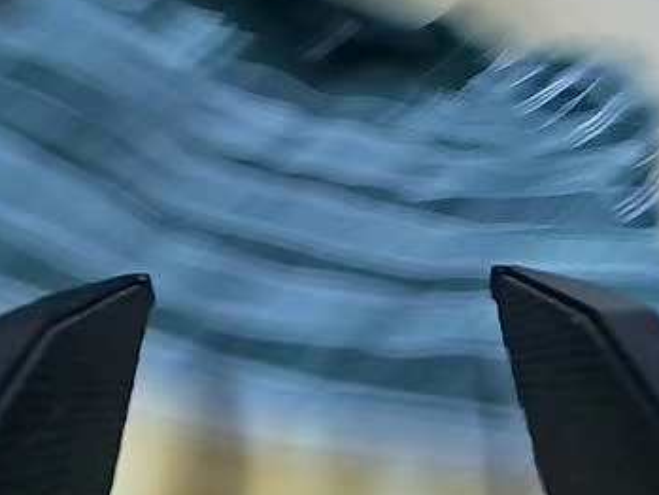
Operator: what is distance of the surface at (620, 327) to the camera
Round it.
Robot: The depth is 3in.
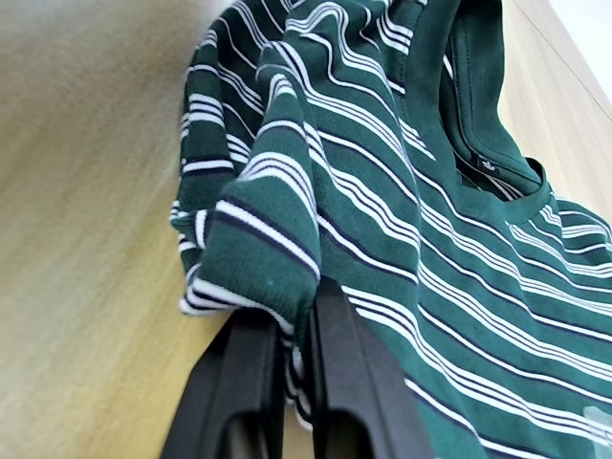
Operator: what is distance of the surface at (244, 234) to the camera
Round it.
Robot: The depth is 3in.
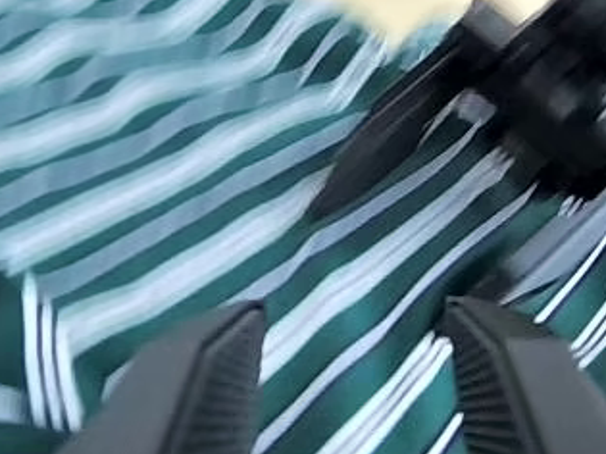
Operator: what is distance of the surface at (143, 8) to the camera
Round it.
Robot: The depth is 11in.
